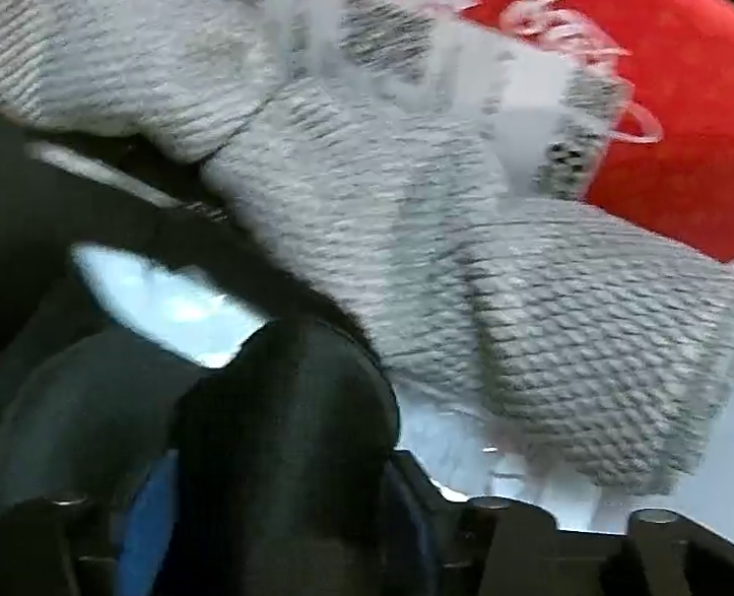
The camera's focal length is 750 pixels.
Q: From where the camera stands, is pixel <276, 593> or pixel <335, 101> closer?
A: Pixel <276, 593>.
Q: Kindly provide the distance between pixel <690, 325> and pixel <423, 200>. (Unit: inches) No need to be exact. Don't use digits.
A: Three inches.
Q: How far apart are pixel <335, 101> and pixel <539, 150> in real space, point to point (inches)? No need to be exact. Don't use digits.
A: Two inches.
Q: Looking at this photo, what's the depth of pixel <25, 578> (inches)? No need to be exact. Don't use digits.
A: Three inches.
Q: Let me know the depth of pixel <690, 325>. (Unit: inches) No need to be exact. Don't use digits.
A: Six inches.
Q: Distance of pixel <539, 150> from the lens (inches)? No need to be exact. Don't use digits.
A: Eight inches.
